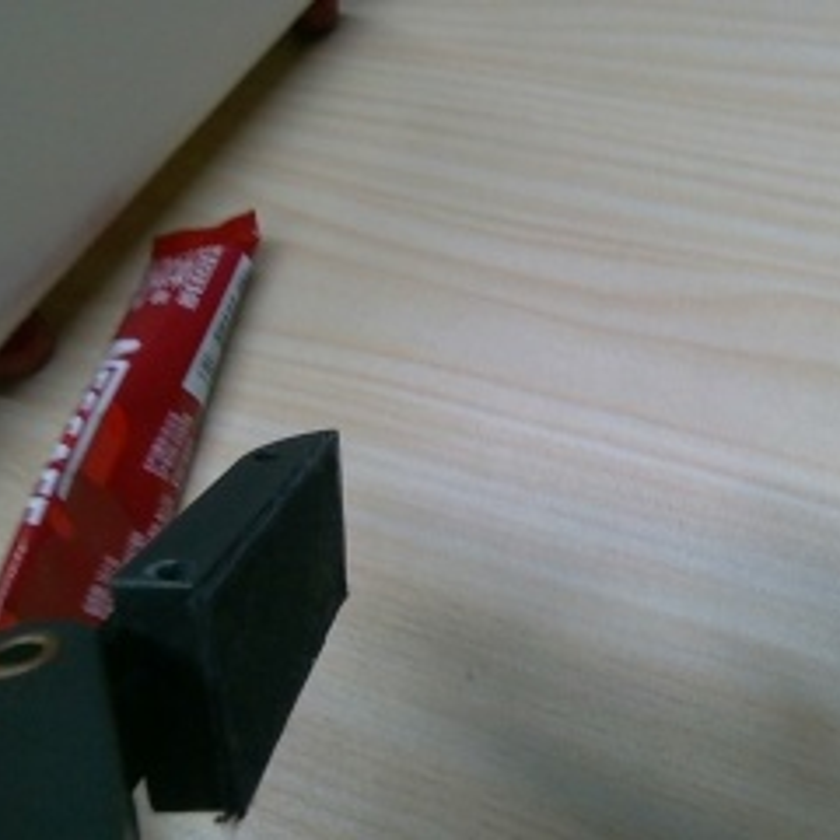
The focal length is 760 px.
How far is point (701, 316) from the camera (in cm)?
15.4
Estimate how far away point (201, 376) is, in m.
0.140
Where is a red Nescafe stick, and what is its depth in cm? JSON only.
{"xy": [103, 502], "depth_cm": 11.8}
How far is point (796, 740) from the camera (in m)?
0.111
